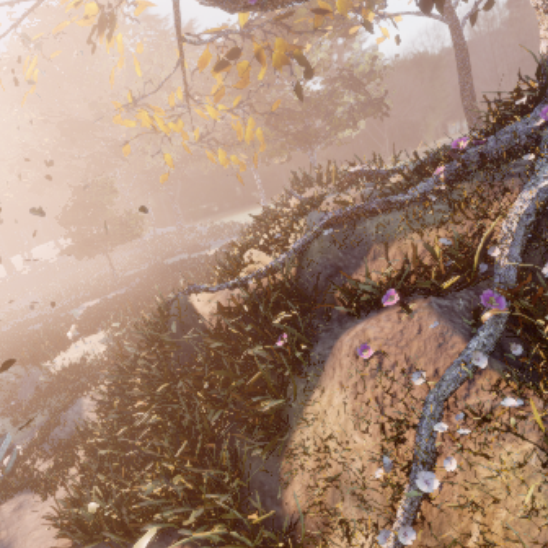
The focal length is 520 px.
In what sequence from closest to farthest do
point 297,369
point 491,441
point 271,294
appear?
point 491,441, point 297,369, point 271,294

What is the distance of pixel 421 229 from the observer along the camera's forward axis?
1142cm

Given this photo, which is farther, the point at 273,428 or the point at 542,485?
the point at 273,428

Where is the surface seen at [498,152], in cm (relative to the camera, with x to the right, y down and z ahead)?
(474, -253, 1232)

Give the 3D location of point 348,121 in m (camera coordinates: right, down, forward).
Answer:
(6.04, -12.85, 47.89)

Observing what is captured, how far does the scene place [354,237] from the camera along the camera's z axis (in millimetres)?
12315

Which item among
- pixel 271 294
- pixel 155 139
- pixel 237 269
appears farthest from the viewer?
pixel 155 139

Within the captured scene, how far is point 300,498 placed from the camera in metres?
9.06

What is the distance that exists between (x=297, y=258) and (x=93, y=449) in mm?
7677

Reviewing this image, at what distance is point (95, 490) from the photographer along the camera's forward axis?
12469 mm

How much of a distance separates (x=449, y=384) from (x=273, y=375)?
4.03 m

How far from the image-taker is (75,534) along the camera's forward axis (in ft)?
35.3

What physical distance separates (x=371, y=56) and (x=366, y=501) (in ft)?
139

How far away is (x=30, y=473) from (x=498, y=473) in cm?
1399

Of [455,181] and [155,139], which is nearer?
[455,181]

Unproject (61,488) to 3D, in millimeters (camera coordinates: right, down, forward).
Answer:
(-6154, 6213, 13876)

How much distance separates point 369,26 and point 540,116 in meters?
11.4

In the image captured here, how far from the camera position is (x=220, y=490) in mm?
9192

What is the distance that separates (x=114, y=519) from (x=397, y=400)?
676cm

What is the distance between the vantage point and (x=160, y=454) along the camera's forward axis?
11598mm

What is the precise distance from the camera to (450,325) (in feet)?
28.7

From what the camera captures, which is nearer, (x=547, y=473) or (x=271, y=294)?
(x=547, y=473)

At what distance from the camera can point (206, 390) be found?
422 inches
